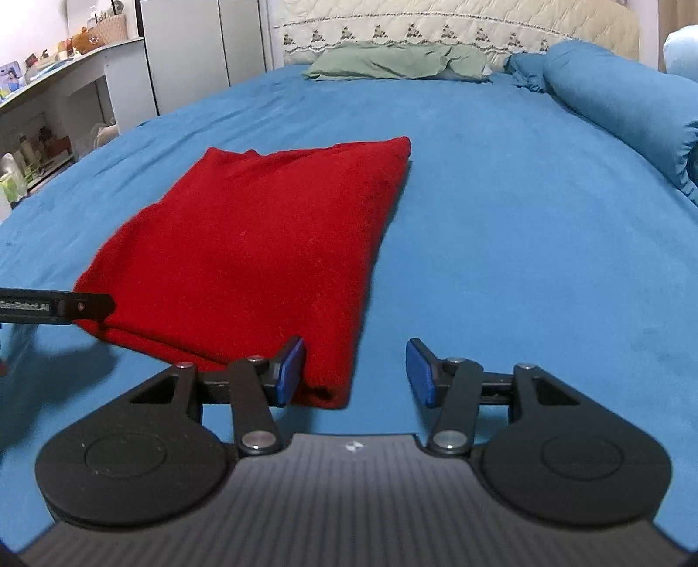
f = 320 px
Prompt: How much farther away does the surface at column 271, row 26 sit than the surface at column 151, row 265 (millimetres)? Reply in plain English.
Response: 1140mm farther.

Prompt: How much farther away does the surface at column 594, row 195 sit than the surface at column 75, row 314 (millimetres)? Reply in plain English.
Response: 138mm farther.

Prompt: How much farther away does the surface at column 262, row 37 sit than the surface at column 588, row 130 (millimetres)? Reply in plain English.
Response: 910mm farther.

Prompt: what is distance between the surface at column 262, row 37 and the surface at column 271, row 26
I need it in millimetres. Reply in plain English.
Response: I'd say 89mm.

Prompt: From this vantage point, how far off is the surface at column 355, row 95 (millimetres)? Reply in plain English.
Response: The camera is 711mm from the surface at column 355, row 95.

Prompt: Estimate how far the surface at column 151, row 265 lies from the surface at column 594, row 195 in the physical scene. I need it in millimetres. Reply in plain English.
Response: The distance is about 443mm.

